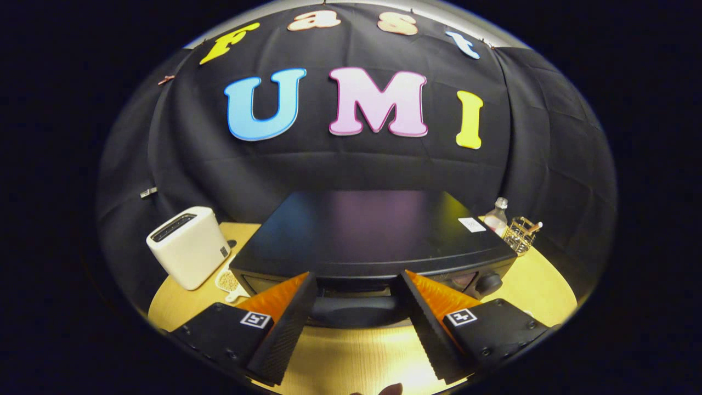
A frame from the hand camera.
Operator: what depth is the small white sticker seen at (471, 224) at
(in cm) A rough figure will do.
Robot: Relative to the camera, the small white sticker seen at (471, 224) sits at a depth of 21 centimeters.
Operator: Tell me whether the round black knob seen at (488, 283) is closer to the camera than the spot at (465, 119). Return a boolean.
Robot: True
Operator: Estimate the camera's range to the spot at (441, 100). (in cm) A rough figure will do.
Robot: The distance between the lens and the spot at (441, 100) is 53 centimeters.
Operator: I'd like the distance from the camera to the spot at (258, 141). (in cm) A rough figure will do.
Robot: The camera depth at the spot at (258, 141) is 53 centimeters.
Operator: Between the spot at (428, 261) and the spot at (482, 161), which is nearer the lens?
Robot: Of the spot at (482, 161) and the spot at (428, 261), the camera is closer to the spot at (428, 261).
